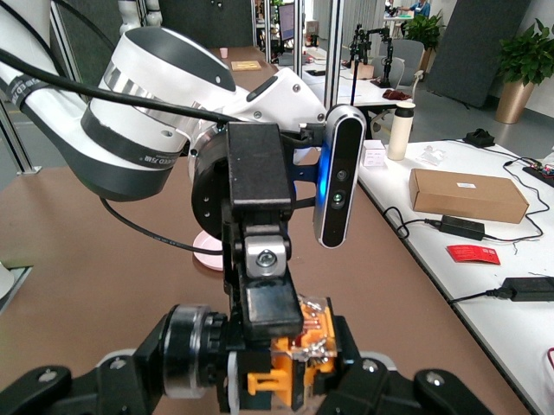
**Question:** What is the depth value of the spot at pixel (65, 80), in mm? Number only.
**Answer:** 218

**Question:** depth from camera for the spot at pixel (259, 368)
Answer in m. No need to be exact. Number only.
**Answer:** 0.11

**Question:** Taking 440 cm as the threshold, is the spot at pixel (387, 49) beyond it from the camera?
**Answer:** no

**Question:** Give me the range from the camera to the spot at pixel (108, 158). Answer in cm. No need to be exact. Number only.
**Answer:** 27

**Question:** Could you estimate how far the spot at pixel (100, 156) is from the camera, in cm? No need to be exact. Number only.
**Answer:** 27

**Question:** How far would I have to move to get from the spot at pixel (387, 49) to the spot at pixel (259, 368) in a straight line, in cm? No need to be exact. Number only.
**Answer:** 249

